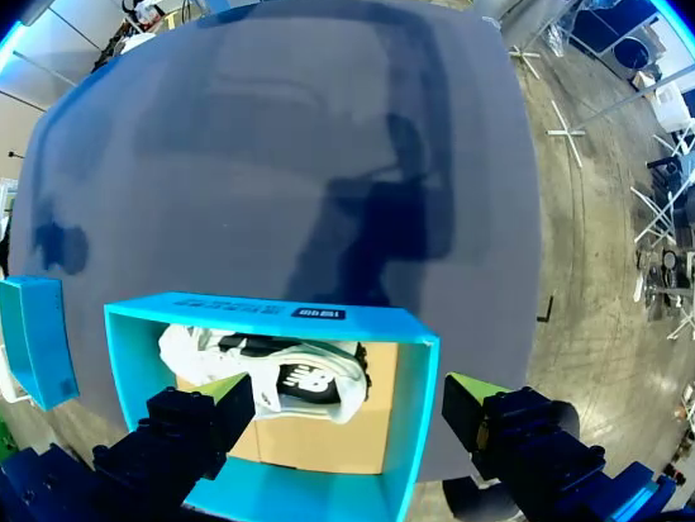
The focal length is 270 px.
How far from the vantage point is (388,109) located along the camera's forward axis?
35.9 cm

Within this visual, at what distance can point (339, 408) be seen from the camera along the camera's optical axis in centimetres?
24.8

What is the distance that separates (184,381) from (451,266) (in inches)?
17.99

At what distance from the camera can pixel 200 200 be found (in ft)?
1.18

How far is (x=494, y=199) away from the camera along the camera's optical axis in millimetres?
358

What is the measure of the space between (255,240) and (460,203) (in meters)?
0.30

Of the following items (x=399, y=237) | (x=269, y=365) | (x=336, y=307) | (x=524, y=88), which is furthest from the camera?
(x=524, y=88)

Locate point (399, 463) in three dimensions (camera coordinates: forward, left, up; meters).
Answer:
(0.261, -0.065, -0.252)

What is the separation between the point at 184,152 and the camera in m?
0.36

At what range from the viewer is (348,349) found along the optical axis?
309 millimetres

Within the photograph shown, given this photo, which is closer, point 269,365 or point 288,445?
point 269,365

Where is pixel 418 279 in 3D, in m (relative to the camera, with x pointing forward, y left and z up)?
(0.356, -0.097, -0.025)

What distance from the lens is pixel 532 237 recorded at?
35.7 cm

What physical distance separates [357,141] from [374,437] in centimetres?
44.6

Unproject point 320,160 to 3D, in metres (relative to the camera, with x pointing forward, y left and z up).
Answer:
(0.359, 0.037, 0.142)

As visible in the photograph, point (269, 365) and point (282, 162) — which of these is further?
point (282, 162)

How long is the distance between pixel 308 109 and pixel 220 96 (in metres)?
0.17

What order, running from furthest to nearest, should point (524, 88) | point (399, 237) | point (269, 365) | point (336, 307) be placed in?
point (524, 88) > point (399, 237) > point (336, 307) > point (269, 365)

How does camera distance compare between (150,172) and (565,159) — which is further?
(565,159)

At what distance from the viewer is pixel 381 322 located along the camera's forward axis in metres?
0.26

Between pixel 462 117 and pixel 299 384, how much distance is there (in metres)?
0.46

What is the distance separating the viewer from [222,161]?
0.36m

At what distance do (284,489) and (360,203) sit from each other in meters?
0.45
